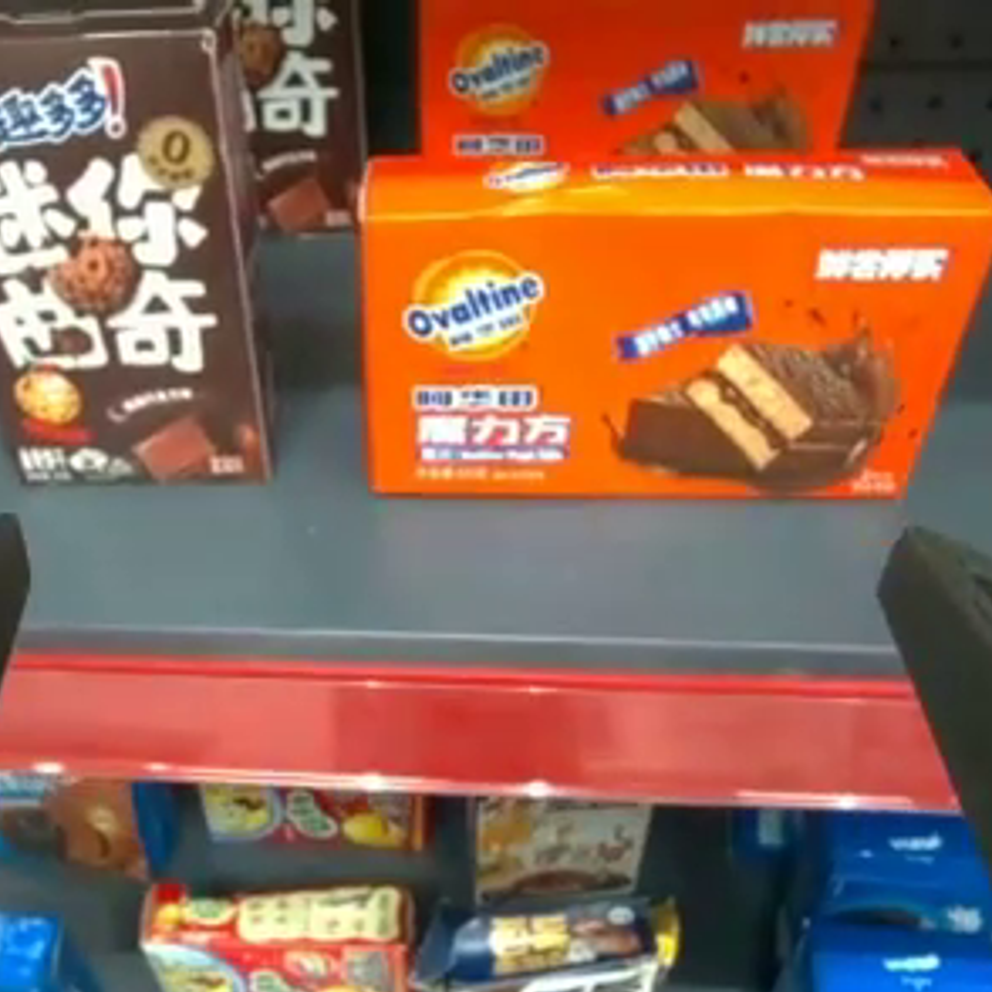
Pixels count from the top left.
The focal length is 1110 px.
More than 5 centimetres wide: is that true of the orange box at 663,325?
Yes
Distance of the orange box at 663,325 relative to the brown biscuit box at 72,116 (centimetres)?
roughly 17.2 centimetres
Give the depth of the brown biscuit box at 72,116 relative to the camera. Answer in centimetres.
It's 28.6 centimetres away.
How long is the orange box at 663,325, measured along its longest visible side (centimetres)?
Looks like 16.9 centimetres.
